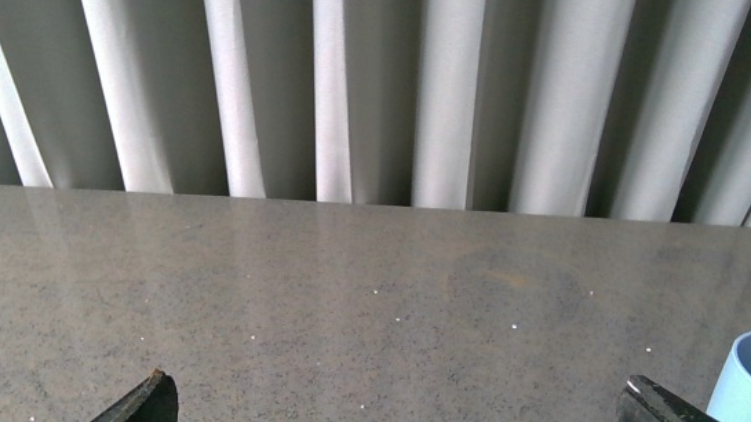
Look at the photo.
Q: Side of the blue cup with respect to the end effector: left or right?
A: right
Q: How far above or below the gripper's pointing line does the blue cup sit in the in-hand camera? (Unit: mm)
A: down by 143
